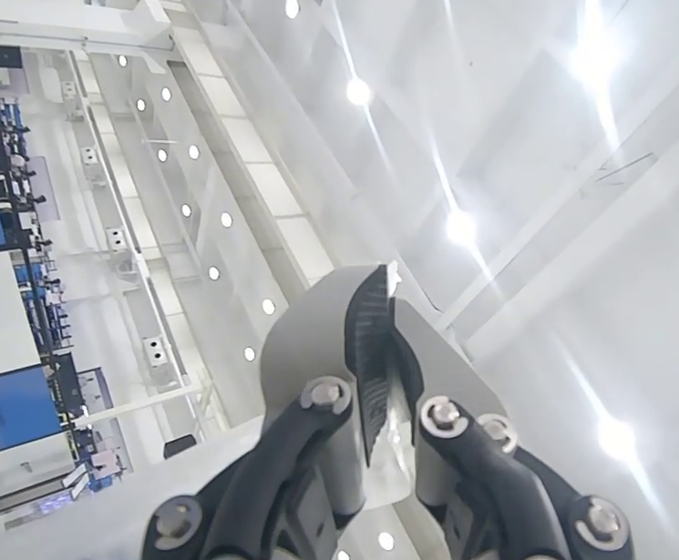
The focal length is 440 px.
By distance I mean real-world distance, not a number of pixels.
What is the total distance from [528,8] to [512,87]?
872mm

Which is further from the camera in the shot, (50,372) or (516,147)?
(516,147)

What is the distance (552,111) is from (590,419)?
148.22 inches

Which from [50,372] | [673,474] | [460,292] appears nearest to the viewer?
[50,372]

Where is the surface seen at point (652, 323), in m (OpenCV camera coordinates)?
(3.419, 0.473, 4.390)

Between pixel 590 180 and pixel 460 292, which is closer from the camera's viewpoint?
pixel 590 180

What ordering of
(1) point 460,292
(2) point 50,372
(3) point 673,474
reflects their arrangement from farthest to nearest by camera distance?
1. (1) point 460,292
2. (3) point 673,474
3. (2) point 50,372

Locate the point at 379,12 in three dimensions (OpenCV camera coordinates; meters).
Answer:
(0.557, -3.788, 6.204)

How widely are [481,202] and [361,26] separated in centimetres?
320.6

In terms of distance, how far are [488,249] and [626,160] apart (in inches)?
76.43

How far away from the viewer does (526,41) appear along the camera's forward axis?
4.914 meters

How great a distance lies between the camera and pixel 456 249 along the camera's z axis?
611.2cm

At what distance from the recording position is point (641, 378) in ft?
14.899

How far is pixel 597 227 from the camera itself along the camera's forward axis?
467.5cm

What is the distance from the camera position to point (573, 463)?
5.253m

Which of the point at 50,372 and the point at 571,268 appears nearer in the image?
the point at 50,372

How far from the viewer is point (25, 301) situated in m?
3.027

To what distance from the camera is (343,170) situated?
285.64 inches

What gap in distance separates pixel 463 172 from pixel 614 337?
9.287 feet

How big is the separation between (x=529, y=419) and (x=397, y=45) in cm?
549.1

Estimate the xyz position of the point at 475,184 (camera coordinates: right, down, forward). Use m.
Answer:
(1.824, -1.292, 5.761)

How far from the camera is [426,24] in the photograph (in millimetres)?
5739

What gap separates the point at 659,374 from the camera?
4404 millimetres
